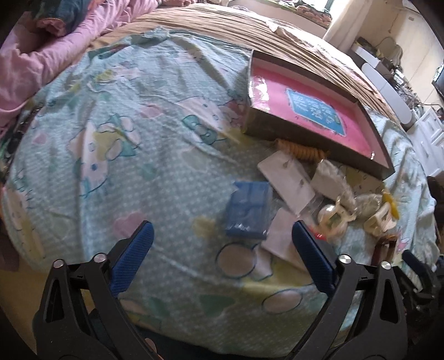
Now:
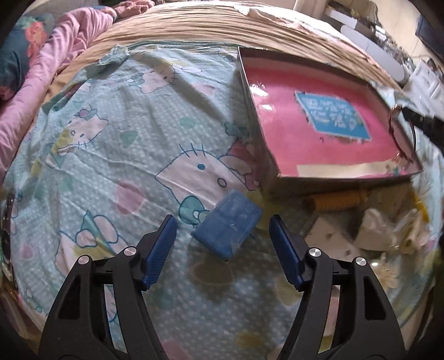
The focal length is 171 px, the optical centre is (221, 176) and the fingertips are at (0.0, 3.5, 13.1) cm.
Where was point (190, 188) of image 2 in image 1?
[194, 112]
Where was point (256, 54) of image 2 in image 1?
[265, 58]
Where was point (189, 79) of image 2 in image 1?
[211, 61]
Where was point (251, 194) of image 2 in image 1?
[233, 129]
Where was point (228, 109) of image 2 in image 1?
[233, 84]
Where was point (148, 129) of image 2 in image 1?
[175, 82]
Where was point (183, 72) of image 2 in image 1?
[208, 57]
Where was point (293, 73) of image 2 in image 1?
[292, 79]
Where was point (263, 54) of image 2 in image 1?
[271, 59]
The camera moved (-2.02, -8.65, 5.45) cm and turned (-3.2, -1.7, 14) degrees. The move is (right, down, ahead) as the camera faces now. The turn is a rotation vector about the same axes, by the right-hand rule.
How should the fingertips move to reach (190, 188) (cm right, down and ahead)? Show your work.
Same point in image 1: (194, 112)
Lens distortion: small
Without the rotation = (194, 112) rotated by (3.2, 1.7, -14) degrees = (183, 109)
Shift in y = 109 - 188 = -79 px
Pixels from centre = 109 - 176 = -67 px
Depth = (focal length · move down - pixels from centre · move ahead) / shift = (171 · (-8.65) - (-67) · 5.45) / (-79) = (-1479.15 - (-365.15)) / (-79) = -1114 / (-79) = 14.1 cm
Right of the camera = (x - centre x) · depth / focal length = (190 - 221) · 14.1 / 171 = -2.6 cm
Down from the camera = (y - centre y) · depth / focal length = (188 - 176) · 14.1 / 171 = 1.0 cm
From the fingertips = (right, down, depth) - fingertips = (-2.6, 1.0, 14.1) - (0.0, 3.5, 13.1) = (-2.6, -2.5, 1.0) cm
Would the fingertips close on that exact spot? no
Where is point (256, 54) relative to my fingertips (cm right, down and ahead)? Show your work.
Same point in image 1: (265, 58)
Lens distortion: too large to triangulate
Depth ≈ 21.4 cm
Right of the camera ≈ 5.5 cm
Down from the camera ≈ -19.2 cm
From the fingertips = (right, down, depth) - fingertips = (5.5, -19.2, 21.4) - (0.0, 3.5, 13.1) = (5.5, -22.7, 8.3) cm
Would the fingertips close on that exact spot? no
